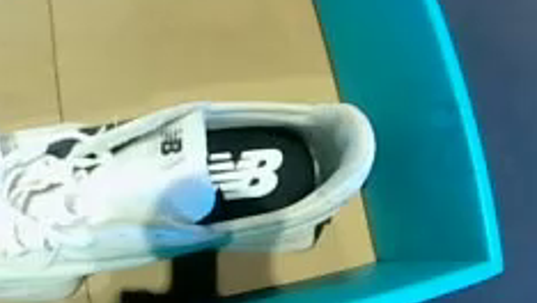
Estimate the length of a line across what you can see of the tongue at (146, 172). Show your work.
True span: about 4.3 cm
Edge pixels: (146, 134), (146, 221)
Apparent span = 221 - 134 = 87 px
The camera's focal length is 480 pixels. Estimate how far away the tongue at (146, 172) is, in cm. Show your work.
Distance from the camera = focal length * true span / apparent span = 480 * 4.3 / 87 = 23.7 cm
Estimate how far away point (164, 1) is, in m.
0.353
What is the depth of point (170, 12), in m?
0.353
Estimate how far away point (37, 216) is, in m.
0.238
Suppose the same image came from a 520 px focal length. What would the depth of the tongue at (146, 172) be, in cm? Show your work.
Distance from the camera = focal length * true span / apparent span = 520 * 4.3 / 87 = 25.7 cm
